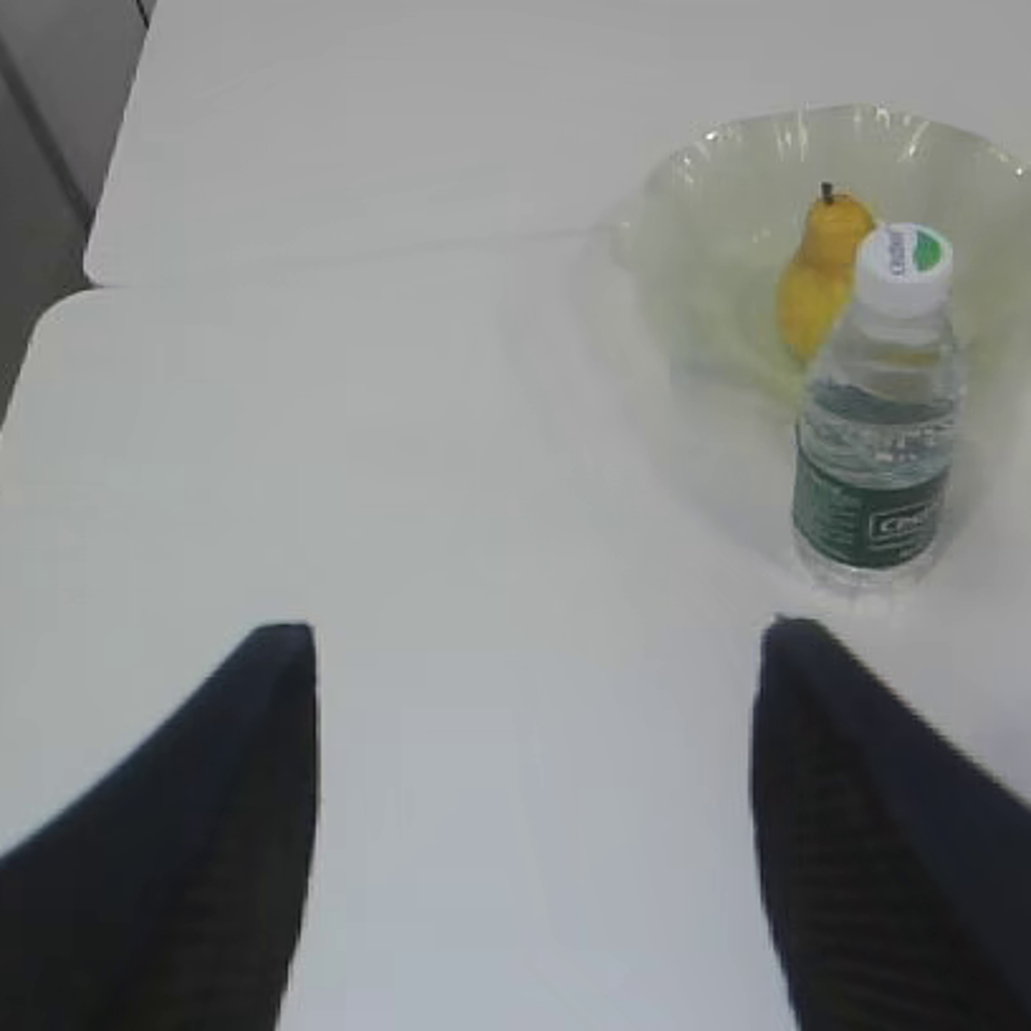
| grip width for the bottle near (880, 410) | 5.4 cm |
